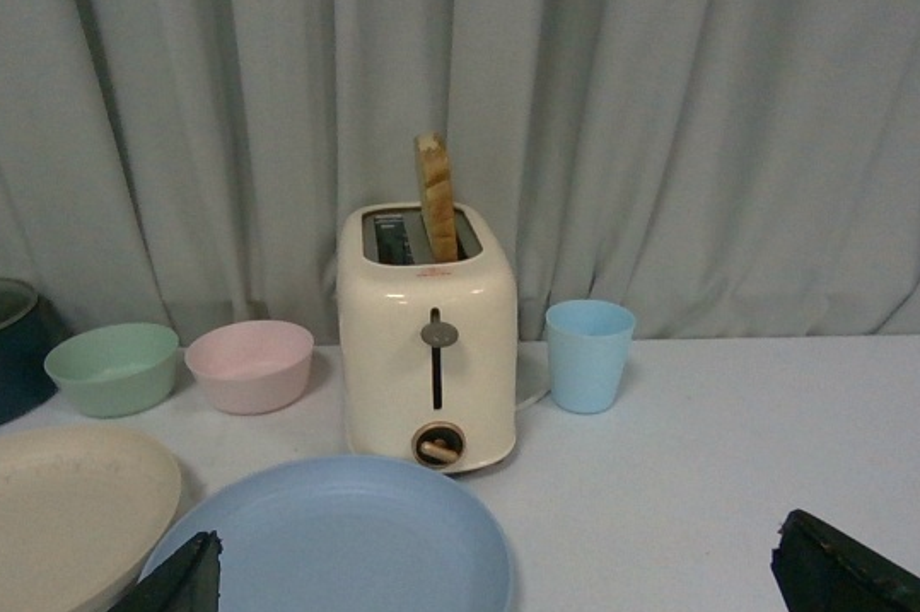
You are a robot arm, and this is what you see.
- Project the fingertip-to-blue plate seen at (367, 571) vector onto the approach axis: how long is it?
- 10 inches
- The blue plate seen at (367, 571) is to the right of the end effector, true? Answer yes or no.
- no
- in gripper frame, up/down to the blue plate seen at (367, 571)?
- down 10 inches
